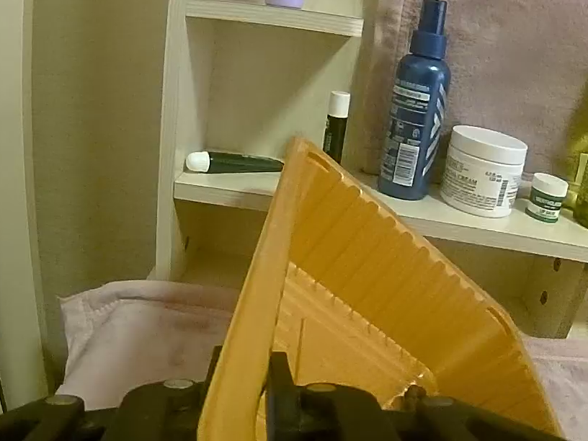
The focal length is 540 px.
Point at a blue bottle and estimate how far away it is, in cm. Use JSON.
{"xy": [421, 74], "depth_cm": 36.8}
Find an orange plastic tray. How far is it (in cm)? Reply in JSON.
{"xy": [361, 302], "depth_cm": 34.9}
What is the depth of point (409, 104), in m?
0.377
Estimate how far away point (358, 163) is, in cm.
43.4
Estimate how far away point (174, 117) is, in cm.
37.1
